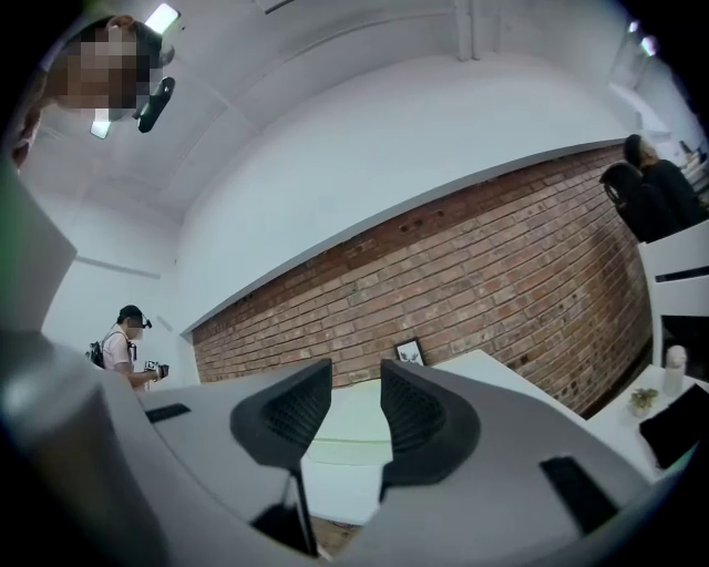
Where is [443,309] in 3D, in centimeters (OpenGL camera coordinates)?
(37.4, -12.5, -65.3)

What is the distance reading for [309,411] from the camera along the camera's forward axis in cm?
7.8

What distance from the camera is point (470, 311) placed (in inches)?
24.06

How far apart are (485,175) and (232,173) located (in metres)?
2.102

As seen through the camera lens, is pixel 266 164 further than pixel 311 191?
Yes

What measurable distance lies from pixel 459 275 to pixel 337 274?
0.576 metres

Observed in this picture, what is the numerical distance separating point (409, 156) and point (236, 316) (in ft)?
4.933

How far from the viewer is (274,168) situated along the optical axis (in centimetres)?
102.7

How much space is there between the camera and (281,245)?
33.08 inches

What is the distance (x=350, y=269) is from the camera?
2.738ft

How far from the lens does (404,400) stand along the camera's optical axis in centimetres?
7.8

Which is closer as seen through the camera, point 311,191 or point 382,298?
point 382,298

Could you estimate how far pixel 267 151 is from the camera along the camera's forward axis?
1138 mm

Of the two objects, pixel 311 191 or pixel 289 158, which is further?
pixel 289 158

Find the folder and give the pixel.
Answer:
(346, 449)

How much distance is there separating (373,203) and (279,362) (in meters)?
1.005

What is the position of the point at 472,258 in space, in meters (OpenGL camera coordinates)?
(0.514, 0.093, -0.643)

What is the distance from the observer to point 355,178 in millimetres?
753
